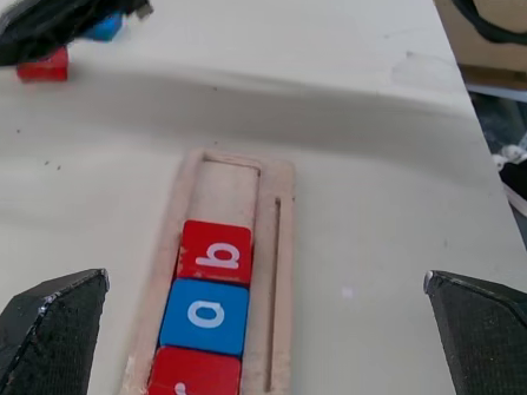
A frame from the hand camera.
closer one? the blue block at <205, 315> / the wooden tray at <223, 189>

The blue block.

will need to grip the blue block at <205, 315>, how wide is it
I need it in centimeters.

3.1 centimeters.

